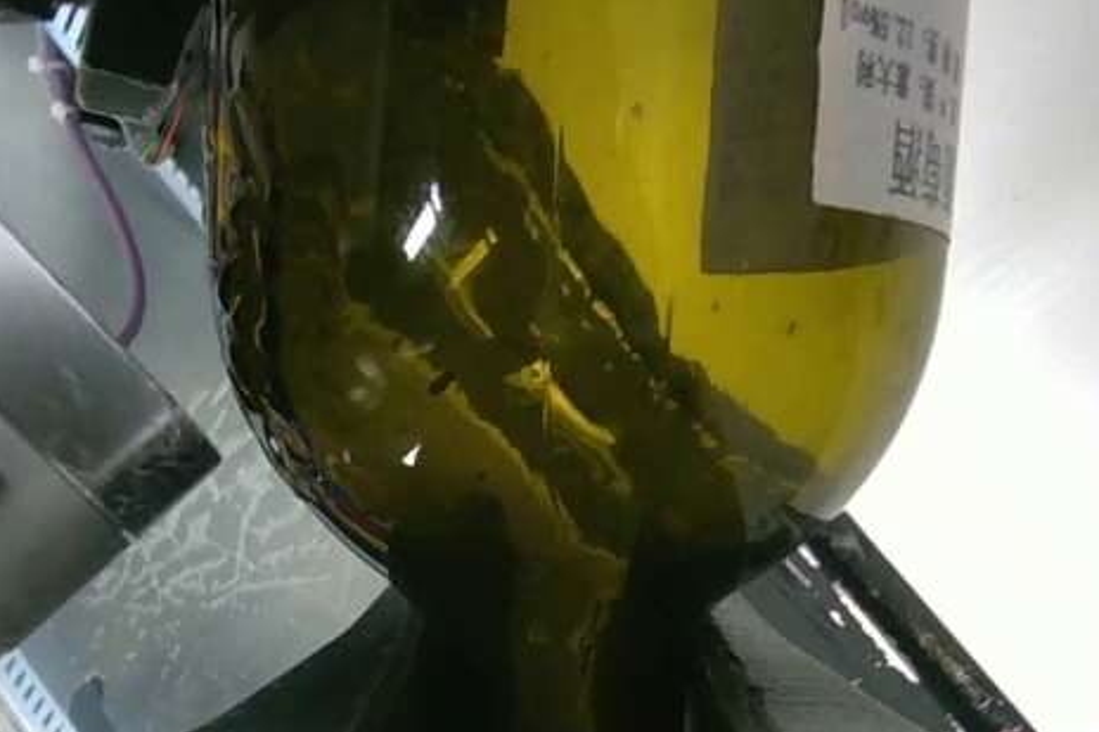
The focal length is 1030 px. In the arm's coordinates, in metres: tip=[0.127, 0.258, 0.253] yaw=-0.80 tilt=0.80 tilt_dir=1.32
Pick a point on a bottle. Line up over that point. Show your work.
Bottle: pixel (581, 316)
Where the gripper would land: (894, 358)
Offset right in the picture ≈ 0.028 m (measured parallel to the ground, though from here the point appears left of the landing spot)
Offset up in the picture ≈ 0.042 m
Picture right, in the arm's axes = (cos(yaw), sin(yaw)) = (cos(-0.80), sin(-0.80)) = (0.697, -0.717)
Picture up, in the arm's axes = (-sin(yaw), cos(yaw)) = (0.717, 0.697)
Move = offset right × picture right + offset up × picture up = 0.028 × (0.697, -0.717) + 0.042 × (0.717, 0.697) = (0.050, 0.009) m
Target = tip + move = (0.127, 0.258) + (0.050, 0.009) = (0.177, 0.267) m
Distance to move = √(0.050² + 0.009²) = 0.051 m
Lined up before the move (within 0.02 m)? 0.051 ≥ 0.02, so no
